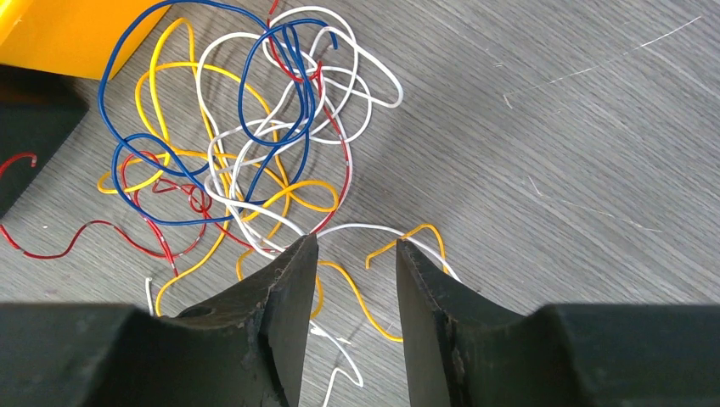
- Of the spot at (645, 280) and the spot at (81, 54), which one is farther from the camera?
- The spot at (645, 280)
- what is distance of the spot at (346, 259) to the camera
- 21 cm
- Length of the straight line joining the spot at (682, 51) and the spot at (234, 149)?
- 23 cm
